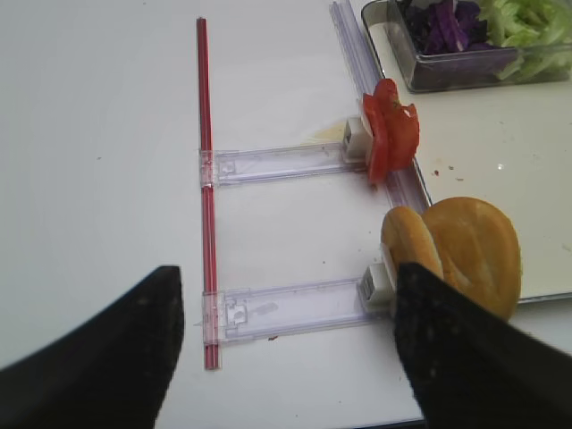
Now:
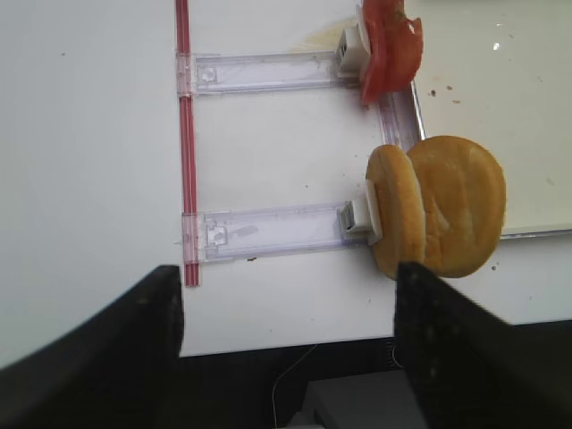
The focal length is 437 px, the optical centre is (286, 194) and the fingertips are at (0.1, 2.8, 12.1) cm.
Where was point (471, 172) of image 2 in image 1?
[480, 225]
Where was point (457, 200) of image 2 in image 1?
[472, 255]
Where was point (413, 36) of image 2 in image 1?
[409, 118]
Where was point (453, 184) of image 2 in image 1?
[466, 240]
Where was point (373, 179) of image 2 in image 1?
[387, 242]
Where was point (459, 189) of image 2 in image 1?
[473, 244]
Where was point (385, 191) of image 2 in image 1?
[400, 250]
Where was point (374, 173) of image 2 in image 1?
[388, 237]
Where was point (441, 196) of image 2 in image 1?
[457, 254]
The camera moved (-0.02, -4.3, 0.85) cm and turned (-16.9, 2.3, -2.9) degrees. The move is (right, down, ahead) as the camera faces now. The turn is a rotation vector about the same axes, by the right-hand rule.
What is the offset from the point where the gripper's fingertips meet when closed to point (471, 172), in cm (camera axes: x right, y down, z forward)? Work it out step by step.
Match in image 1: (480, 225)
Lens distortion: small
Without the rotation = (480, 225) rotated by (16.9, -2.3, 2.9) degrees = (464, 105)
Parallax in y = 105 − 172 = -67 px
Pixels from centre = 105 − 194 = -89 px
Depth = (focal length × move down − pixels from centre × move ahead) ÷ parallax = (437 × (-4.3) − (-89) × 0.85) ÷ (-67) = (-1879.1 − (-75.65)) ÷ (-67) = -1803.45 ÷ (-67) = 26.9 cm
Right of the camera = (x − centre x) × depth ÷ focal length = (471 − 286) × 26.9 ÷ 437 = 11.4 cm
Down from the camera = (y − centre y) × depth ÷ focal length = (172 − 194) × 26.9 ÷ 437 = -1.4 cm
From the fingertips = (right, down, depth) − fingertips = (11.4, -1.4, 26.9) − (0.1, 2.8, 12.1) = (11.3, -4.2, 14.8) cm
Would closing now pinch that exact spot? no
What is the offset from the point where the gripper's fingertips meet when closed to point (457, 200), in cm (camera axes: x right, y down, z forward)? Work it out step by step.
Match in image 1: (472, 255)
Lens distortion: small
Without the rotation = (472, 255) rotated by (16.9, -2.3, 2.9) degrees = (451, 134)
Parallax in y = 134 − 200 = -66 px
Pixels from centre = 134 − 194 = -60 px
Depth = (focal length × move down − pixels from centre × move ahead) ÷ parallax = (437 × (-4.3) − (-60) × 0.85) ÷ (-66) = (-1879.1 − (-51)) ÷ (-66) = -1828.1 ÷ (-66) = 27.7 cm
Right of the camera = (x − centre x) × depth ÷ focal length = (457 − 286) × 27.7 ÷ 437 = 10.8 cm
Down from the camera = (y − centre y) × depth ÷ focal length = (200 − 194) × 27.7 ÷ 437 = 0.4 cm
From the fingertips = (right, down, depth) − fingertips = (10.8, 0.4, 27.7) − (0.1, 2.8, 12.1) = (10.7, -2.4, 15.6) cm
Would closing now pinch that exact spot? no
